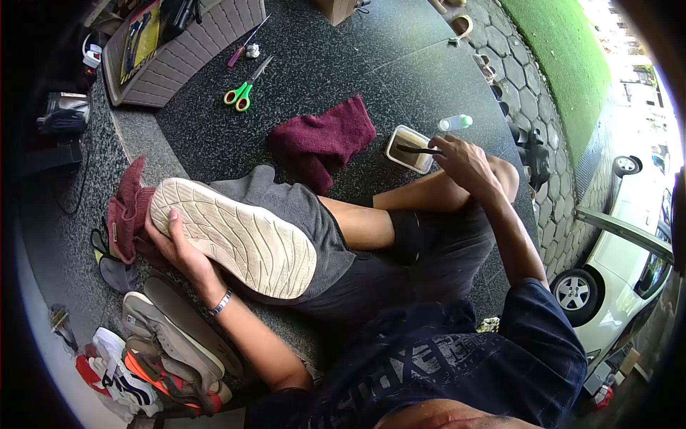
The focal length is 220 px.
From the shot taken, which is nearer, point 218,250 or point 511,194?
point 218,250

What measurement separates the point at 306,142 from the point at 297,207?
14.9cm

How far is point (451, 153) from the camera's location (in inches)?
13.84

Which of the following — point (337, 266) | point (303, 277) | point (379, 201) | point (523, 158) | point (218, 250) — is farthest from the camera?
point (523, 158)

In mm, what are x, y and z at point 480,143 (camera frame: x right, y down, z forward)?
(480, -287, 684)

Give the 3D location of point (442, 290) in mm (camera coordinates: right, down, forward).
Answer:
(180, 138, 397)

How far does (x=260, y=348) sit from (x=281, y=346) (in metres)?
0.05

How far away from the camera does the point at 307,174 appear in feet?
1.46

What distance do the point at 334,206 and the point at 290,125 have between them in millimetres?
191

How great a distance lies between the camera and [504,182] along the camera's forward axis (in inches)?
15.61

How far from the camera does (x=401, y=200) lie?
0.44 m

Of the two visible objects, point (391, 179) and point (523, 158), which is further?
point (523, 158)

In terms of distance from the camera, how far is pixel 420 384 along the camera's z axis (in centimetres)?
17.3

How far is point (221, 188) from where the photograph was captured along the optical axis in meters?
0.30

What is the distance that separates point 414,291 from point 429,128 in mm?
513

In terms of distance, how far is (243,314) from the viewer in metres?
0.29

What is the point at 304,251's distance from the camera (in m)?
0.30

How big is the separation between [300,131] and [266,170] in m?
0.12

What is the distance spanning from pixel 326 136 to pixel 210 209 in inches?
10.89

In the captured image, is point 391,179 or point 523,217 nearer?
point 391,179

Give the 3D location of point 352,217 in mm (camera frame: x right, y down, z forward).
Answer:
(1, -5, 391)

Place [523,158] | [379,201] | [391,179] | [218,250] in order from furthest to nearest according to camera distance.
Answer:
[523,158], [391,179], [379,201], [218,250]

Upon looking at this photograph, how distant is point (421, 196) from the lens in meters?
0.42
